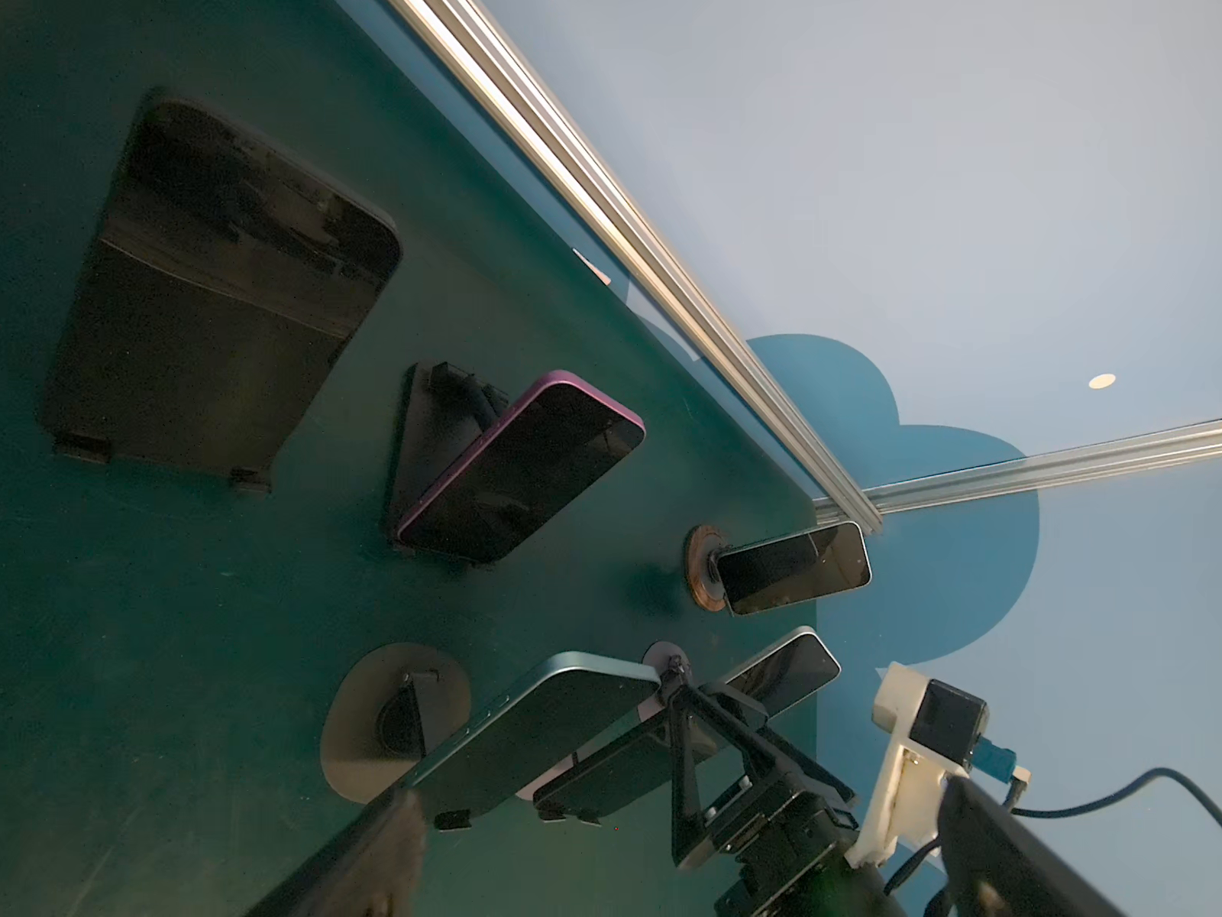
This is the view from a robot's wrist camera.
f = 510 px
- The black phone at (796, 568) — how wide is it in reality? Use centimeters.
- Roughly 6.5 cm.
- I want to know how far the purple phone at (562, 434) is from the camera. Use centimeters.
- Its depth is about 26.1 cm.
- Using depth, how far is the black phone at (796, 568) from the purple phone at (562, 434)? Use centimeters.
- Somewhere around 31.0 cm.
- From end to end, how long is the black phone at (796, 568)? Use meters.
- Around 0.141 m long.
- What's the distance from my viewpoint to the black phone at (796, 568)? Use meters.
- The depth is 0.501 m.
